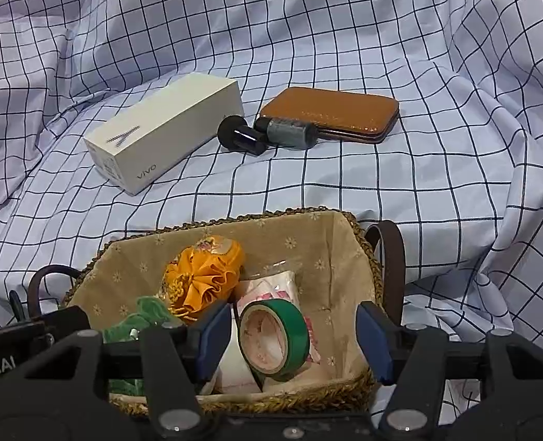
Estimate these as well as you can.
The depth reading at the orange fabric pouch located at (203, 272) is 263 mm.
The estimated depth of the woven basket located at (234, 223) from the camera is 333 mm.
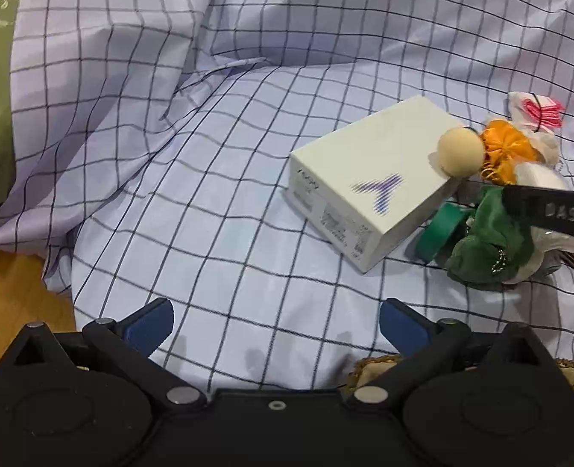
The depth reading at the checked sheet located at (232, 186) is 276 mm.
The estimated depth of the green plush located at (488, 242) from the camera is 185 mm.
